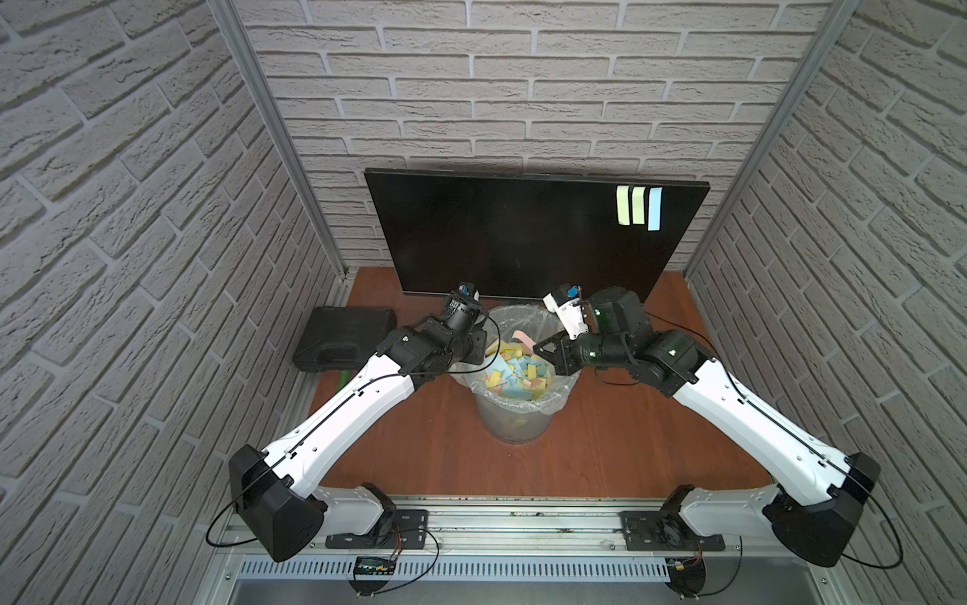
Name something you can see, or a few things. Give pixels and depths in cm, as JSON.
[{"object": "blue sticky note", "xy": [655, 193], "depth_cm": 64.6}, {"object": "yellow-green sticky note", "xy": [638, 192], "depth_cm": 65.1}, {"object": "grey waste bin", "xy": [505, 424], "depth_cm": 77.0}, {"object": "aluminium base rail", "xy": [637, 537], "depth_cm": 74.5}, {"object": "green sticky note", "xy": [622, 191], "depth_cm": 64.9}, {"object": "black plastic tool case", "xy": [328, 343], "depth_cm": 95.9}]
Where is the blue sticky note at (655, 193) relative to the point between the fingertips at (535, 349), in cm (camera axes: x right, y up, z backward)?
20.7, 28.3, 5.6
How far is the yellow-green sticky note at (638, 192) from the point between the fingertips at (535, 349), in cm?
34.1
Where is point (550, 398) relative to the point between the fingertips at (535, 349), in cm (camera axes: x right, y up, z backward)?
2.3, -8.3, 4.5
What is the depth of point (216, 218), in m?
0.704
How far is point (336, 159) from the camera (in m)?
0.960
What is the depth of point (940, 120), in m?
0.550
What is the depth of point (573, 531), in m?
0.770
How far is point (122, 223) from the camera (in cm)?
52.3
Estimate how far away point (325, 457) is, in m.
0.424
